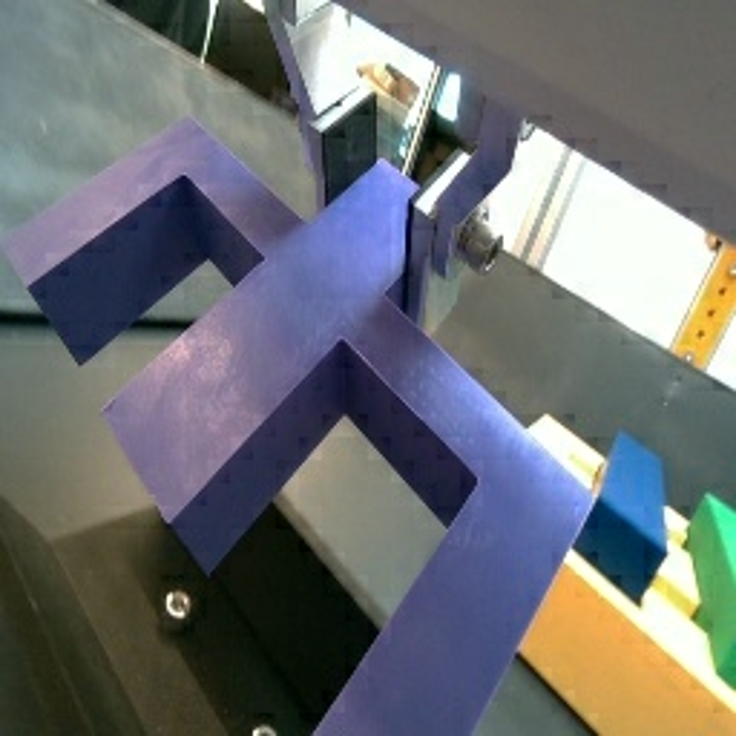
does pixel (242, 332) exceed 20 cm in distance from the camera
No

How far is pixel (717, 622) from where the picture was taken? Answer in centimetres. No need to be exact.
About 24 cm

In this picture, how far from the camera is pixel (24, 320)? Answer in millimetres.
About 276 mm

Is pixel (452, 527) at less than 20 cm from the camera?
Yes

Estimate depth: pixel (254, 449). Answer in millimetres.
About 107 mm

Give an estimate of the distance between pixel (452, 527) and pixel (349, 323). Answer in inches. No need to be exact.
About 2 in

